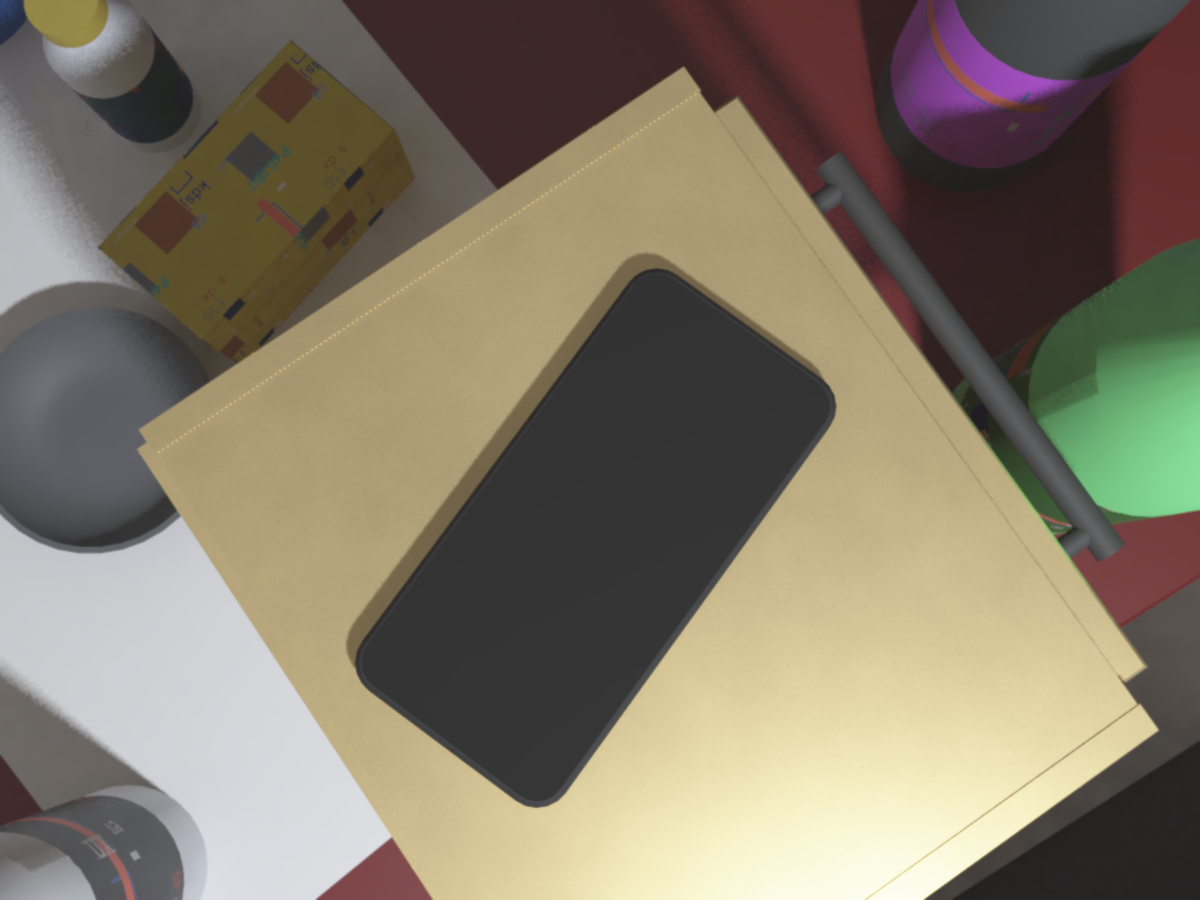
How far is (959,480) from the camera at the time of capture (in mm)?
429

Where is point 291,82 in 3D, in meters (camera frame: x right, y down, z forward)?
(-0.136, -0.163, 0.662)

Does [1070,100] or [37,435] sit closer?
[1070,100]

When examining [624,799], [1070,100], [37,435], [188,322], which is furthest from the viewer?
[37,435]

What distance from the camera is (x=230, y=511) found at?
42.8cm

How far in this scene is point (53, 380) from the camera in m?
0.715

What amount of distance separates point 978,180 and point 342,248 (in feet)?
1.005

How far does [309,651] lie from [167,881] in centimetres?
26.5

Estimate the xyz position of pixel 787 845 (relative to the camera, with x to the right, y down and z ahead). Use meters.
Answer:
(0.052, 0.111, 0.418)

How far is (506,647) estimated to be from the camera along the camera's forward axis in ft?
1.363

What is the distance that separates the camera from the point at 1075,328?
52.6cm

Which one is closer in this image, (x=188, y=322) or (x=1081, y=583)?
(x=1081, y=583)

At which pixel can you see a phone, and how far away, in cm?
(595, 537), 41.9 cm

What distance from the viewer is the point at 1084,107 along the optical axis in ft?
2.085

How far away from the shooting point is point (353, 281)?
728 mm

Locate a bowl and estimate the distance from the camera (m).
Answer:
(88, 427), 0.716 m

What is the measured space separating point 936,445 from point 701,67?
366 mm

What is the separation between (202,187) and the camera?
65.6 cm

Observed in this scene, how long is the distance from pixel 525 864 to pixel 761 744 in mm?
74
